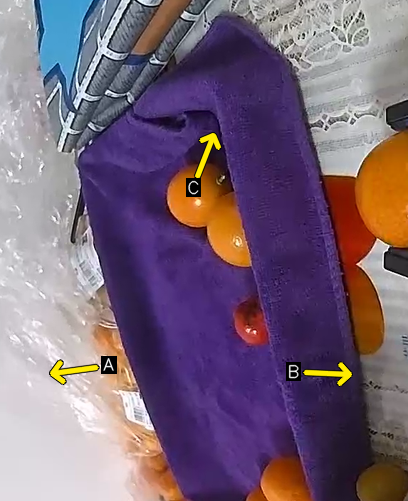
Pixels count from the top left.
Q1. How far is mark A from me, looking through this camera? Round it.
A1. about 0.48 meters

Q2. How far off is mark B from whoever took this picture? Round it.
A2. about 0.19 meters

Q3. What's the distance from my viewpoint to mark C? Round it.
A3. about 0.21 meters

